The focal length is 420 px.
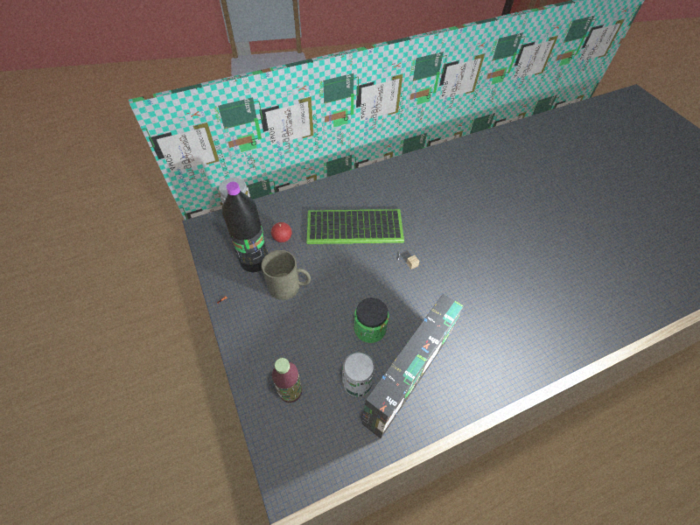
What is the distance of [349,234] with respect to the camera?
1308mm

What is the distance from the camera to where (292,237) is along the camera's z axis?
4.313 ft

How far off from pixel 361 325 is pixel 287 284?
235 mm

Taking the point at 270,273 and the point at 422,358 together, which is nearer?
the point at 422,358

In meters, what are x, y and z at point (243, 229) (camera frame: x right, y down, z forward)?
(-0.273, -0.084, 1.077)

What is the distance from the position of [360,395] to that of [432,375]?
0.633ft

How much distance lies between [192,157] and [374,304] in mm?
803

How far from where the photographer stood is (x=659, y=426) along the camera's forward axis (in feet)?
5.796

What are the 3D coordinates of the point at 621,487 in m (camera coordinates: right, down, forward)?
(1.059, 0.878, 1.633)

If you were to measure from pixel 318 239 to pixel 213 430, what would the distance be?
0.999 meters

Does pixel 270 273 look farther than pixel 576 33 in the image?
No

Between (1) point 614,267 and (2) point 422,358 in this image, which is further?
(1) point 614,267

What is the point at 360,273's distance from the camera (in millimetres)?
1242

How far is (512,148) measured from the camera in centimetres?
157.1

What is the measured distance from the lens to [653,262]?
4.199ft

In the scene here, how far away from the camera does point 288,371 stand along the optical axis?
907 mm

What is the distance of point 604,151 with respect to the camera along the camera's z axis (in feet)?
5.143
